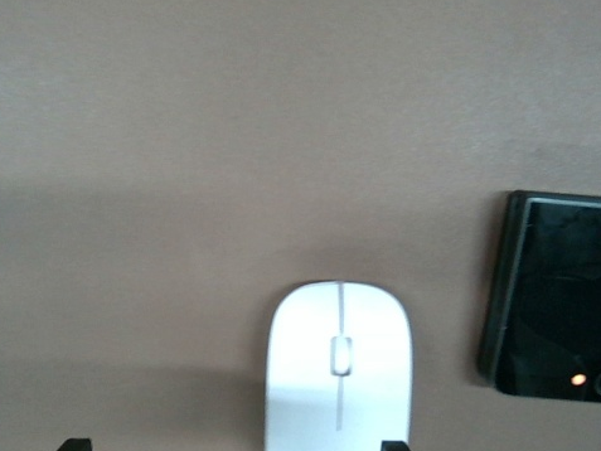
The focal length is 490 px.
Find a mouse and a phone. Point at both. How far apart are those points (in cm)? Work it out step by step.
Mouse: pixel (338, 403), depth ≈ 19.3 cm
Phone: pixel (575, 297), depth ≈ 19.2 cm
Offset in the image plane ≈ 10.3 cm
Depth offset = 19.3 - 19.2 = 0.1 cm
Straight-line distance = √(offset in the image plane² + depth offset²) = √(10.3² + 0.1²) = 10.3 cm
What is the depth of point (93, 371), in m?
0.215
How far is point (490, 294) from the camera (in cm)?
20.1
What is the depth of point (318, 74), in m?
0.188
